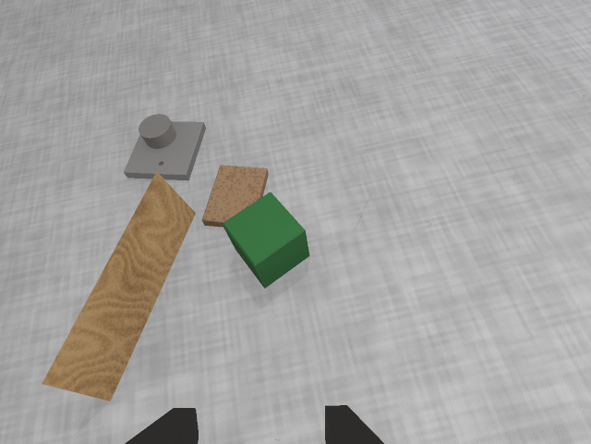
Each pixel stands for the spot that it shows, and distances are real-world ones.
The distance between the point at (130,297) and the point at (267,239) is 11 centimetres.
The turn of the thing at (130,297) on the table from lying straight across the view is 75°.
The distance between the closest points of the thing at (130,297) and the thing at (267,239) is 5 centimetres.
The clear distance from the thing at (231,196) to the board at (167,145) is 3 centimetres.
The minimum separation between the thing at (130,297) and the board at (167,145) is 3 centimetres.
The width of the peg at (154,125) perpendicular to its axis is 3 centimetres.
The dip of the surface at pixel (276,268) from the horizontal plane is 90°.
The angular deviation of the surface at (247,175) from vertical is 90°.
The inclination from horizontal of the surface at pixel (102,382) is 77°.
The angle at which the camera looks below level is 59°.
